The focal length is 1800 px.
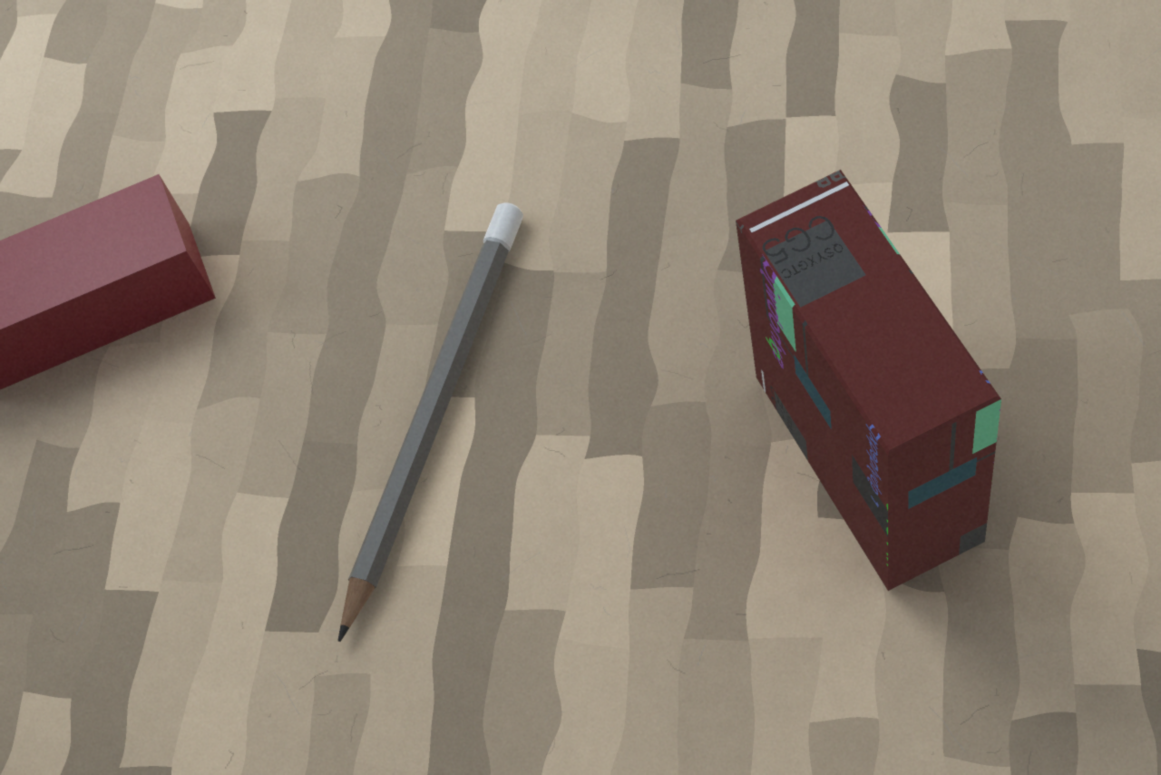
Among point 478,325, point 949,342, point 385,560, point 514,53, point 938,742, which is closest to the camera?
point 949,342

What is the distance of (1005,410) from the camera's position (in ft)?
1.588

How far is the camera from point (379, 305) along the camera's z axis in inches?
20.88

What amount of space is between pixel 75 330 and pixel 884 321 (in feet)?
0.808

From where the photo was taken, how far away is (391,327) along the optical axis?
526mm

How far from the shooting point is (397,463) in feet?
1.624

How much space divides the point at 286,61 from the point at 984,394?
280mm

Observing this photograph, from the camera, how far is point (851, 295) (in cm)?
41.6

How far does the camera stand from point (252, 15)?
592 mm

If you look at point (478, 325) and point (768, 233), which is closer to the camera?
point (768, 233)

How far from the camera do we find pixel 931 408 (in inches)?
15.70

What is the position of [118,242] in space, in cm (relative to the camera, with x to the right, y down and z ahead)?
(-13.4, -4.2, 52.2)

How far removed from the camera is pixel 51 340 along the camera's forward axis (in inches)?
20.73

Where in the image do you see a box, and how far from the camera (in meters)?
(869, 378), 0.405 meters

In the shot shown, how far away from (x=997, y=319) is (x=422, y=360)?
16.2 cm

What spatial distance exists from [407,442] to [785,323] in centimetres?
12.1

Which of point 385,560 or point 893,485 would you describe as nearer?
point 893,485

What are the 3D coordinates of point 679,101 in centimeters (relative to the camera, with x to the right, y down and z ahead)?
(3.0, -8.7, 55.0)
